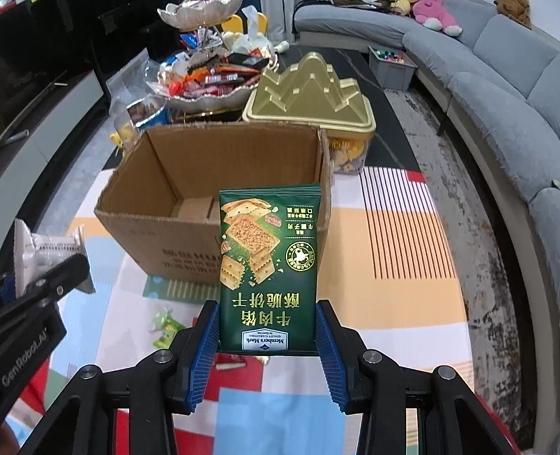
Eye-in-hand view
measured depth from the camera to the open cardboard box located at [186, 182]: 15 inches
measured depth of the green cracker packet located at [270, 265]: 5 inches
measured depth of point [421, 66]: 47 inches
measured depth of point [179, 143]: 13 inches
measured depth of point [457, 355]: 11 inches
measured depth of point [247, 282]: 5 inches
